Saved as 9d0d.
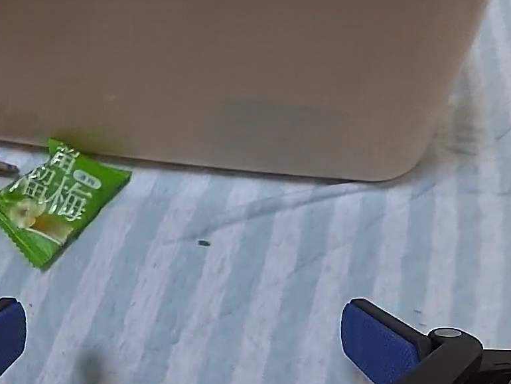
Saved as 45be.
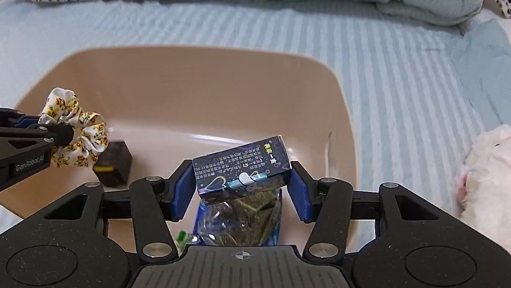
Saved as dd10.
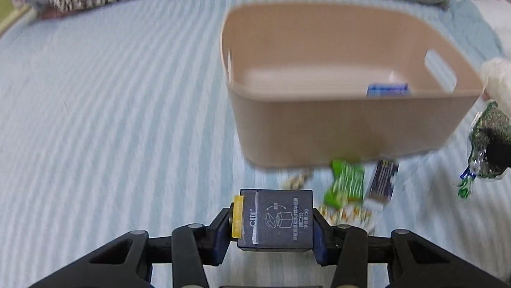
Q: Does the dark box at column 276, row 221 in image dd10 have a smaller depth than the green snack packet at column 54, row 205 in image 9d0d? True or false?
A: True
